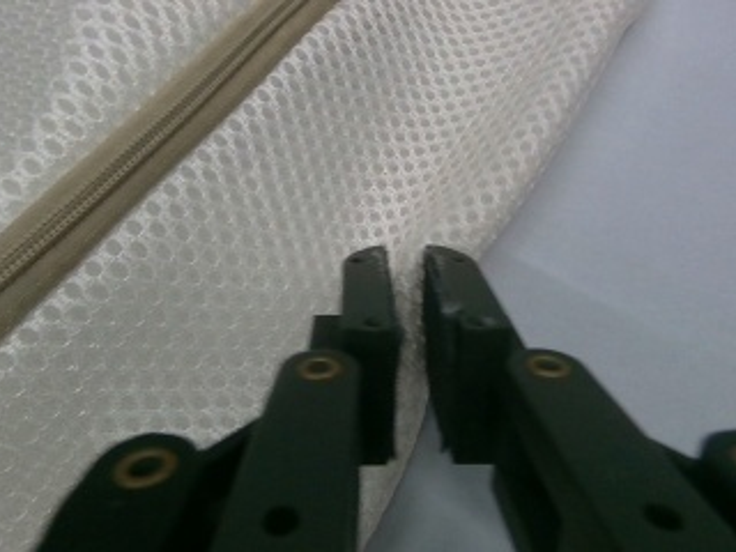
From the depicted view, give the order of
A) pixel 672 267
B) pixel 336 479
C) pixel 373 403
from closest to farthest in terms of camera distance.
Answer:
pixel 336 479
pixel 373 403
pixel 672 267

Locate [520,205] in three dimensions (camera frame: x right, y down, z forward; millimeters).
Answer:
(32, -15, 104)

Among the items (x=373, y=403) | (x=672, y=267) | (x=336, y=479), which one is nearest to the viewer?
(x=336, y=479)

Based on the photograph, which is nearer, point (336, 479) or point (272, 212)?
point (336, 479)

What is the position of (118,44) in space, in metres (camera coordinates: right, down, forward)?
(-0.066, -0.061, 0.132)

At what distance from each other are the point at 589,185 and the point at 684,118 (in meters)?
0.031

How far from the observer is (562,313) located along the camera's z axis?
108mm

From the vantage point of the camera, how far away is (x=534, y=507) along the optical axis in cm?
6.6

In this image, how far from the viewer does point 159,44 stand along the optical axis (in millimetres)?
133

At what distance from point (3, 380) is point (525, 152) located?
10.7cm

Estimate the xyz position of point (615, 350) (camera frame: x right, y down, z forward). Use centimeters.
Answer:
(5.2, 1.6, 10.3)

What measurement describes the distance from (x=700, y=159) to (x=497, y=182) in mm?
56

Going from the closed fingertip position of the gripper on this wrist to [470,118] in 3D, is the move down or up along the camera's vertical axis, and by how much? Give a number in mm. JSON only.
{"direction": "up", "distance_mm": 43}

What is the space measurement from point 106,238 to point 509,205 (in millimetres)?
79

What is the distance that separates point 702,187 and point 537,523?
9.1 centimetres

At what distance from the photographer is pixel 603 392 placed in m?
0.064

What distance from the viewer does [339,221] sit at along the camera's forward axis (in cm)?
10.9

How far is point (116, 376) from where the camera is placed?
0.096m

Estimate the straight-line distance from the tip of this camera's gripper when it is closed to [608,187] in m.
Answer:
0.055

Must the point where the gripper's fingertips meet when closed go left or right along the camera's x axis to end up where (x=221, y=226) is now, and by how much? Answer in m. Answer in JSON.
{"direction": "left", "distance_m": 0.040}

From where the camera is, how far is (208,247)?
0.327 ft

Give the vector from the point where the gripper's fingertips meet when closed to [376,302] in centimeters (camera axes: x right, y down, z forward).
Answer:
(-0.9, -0.2, -3.0)

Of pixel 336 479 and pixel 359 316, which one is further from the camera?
pixel 359 316

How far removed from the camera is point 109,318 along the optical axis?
0.095 metres

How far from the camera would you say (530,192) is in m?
0.105

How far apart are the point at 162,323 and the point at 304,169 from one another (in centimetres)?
4.3
